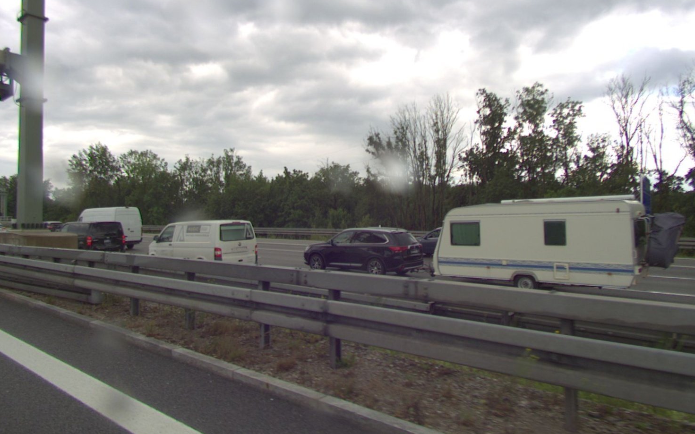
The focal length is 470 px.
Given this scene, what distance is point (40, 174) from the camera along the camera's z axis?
1440 cm

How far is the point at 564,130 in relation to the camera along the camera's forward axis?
217 feet

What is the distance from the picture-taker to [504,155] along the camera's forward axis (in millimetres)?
66952

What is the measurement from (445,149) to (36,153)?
56.3 meters

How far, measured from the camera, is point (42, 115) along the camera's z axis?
14437 millimetres

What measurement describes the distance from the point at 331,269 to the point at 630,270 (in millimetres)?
9175

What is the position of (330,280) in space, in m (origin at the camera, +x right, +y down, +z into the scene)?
(-0.56, 2.09, 15.99)

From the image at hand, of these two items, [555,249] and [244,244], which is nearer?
[555,249]

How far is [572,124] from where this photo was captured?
66.3 m

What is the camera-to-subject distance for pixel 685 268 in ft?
35.7

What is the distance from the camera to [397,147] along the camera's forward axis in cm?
7538

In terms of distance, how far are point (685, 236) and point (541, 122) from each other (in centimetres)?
5704

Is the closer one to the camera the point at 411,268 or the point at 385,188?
the point at 411,268

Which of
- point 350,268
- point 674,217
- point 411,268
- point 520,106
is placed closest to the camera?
point 674,217

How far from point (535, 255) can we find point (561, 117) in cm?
6159

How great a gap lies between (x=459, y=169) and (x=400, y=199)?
35.3 feet

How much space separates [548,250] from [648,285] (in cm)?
218

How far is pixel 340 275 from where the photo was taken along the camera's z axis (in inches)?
684

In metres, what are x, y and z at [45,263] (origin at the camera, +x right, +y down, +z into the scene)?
(-5.00, 0.75, 7.51)

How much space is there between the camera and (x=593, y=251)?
11691 millimetres

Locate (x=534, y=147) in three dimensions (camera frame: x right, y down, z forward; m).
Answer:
(24.22, -8.87, 62.98)

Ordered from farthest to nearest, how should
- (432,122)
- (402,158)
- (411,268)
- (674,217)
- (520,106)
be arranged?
(402,158), (520,106), (432,122), (411,268), (674,217)

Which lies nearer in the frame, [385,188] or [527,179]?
[527,179]
